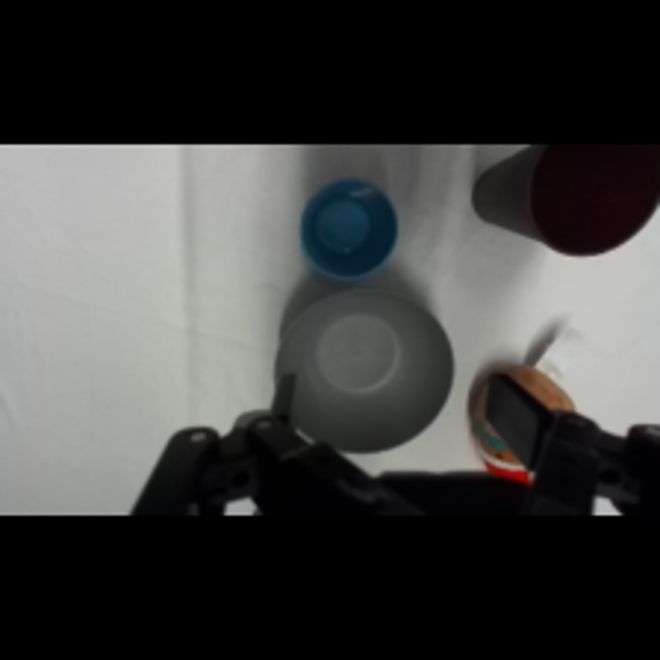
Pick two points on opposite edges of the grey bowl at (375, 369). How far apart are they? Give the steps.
Actual span ≈ 16.8 cm
Opposite edges: (365, 293), (365, 452)
Span in pixels = 452 - 293 = 159 px
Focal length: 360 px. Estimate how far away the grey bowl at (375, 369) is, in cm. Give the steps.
Depth = focal length × actual span / span in pixels = 360 × 16.8 / 159 = 38.0 cm
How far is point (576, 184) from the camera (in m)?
0.300
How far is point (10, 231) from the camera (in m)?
0.365
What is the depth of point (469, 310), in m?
0.395
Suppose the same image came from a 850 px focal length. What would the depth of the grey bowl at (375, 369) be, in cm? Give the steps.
Depth = focal length × actual span / span in pixels = 850 × 16.8 / 159 = 89.8 cm
